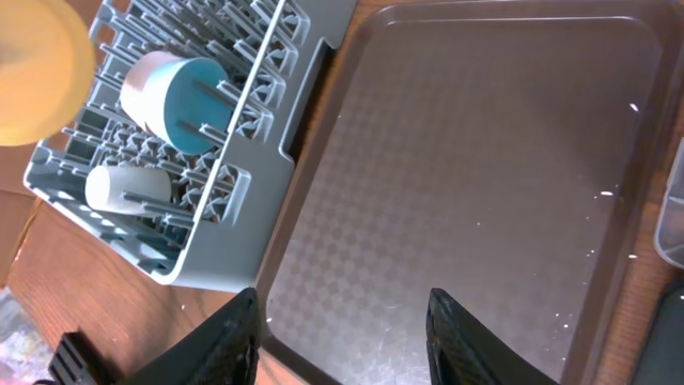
To get my fingers lined up with the yellow plate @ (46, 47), which way and how far do I move sideways? [centimeters] Round it.
left by 31 centimeters
Tell me the sideways distance I'd have to cover to line up with the dark brown serving tray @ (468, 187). [centimeters] Round it.
right by 11 centimeters
how far is the dark brown serving tray in front of gripper along the direction its pointing
[centimeters] Round it.
21 centimeters
